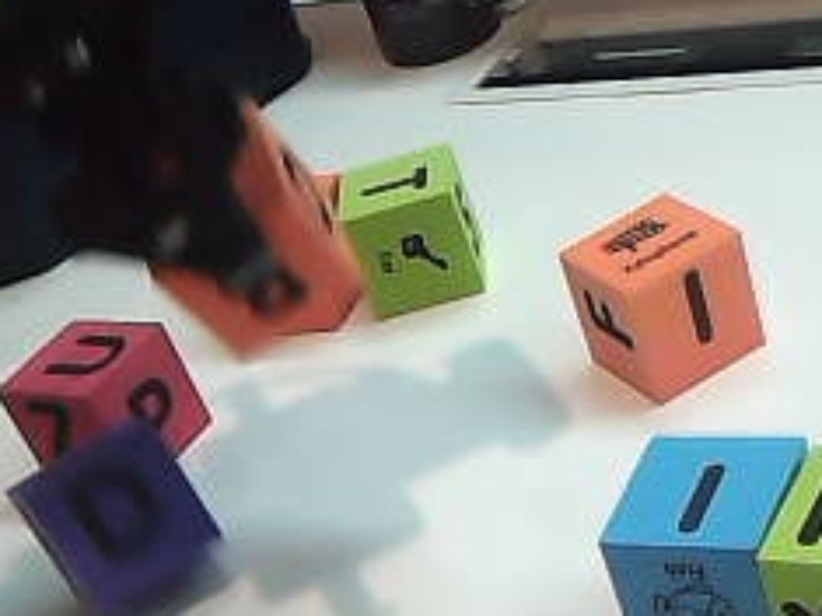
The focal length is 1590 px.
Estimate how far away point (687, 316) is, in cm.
58.6
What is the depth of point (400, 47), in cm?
93.8
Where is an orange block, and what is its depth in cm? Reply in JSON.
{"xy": [662, 278], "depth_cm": 57.3}
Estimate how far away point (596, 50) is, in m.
0.877
